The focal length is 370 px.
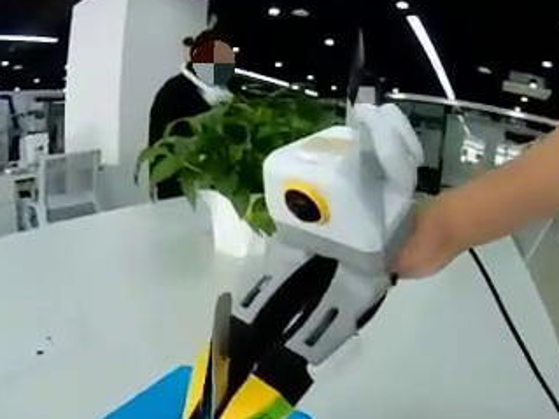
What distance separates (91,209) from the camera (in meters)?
2.316

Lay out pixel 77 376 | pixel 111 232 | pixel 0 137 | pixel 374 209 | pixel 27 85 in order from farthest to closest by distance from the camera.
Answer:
pixel 27 85 > pixel 0 137 > pixel 111 232 > pixel 77 376 > pixel 374 209

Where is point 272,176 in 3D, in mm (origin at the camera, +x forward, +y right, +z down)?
(193, -4, -18)

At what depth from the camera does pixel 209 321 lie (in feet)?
1.500

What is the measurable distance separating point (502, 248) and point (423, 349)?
0.768 m

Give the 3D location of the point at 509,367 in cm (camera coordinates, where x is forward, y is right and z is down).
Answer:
(37.2, 29.6, 18.3)

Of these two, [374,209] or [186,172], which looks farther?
[186,172]

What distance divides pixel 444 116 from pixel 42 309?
594.0cm

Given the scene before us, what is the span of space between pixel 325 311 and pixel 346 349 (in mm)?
251

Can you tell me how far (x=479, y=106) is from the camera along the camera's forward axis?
5042mm

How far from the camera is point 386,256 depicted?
0.189 metres

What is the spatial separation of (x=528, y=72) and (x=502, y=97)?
68.8cm

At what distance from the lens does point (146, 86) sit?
3040 mm

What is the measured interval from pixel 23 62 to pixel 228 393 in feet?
20.077

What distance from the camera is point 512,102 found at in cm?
480.4

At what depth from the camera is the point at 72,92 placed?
10.322ft

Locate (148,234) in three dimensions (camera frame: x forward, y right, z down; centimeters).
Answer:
(84.7, -31.4, 5.3)

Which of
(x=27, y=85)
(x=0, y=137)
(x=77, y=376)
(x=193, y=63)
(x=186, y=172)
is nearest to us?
(x=77, y=376)

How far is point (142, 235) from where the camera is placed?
831 mm

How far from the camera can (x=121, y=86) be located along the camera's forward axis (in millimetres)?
2824

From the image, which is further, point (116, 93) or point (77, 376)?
point (116, 93)

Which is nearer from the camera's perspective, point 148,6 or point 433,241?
point 433,241

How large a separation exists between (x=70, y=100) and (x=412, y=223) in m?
3.807
